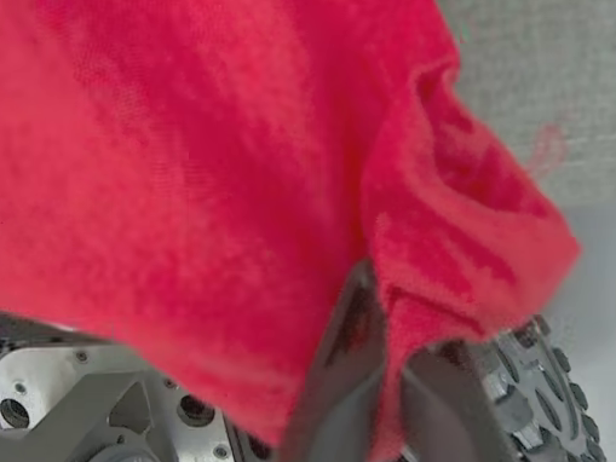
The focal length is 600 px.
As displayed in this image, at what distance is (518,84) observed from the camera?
98 mm

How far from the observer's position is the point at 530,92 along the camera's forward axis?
3.85 inches

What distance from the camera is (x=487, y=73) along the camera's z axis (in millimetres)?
98

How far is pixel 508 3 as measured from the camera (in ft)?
0.303

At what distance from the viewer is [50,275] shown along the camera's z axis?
127mm

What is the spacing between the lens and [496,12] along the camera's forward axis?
0.093 meters
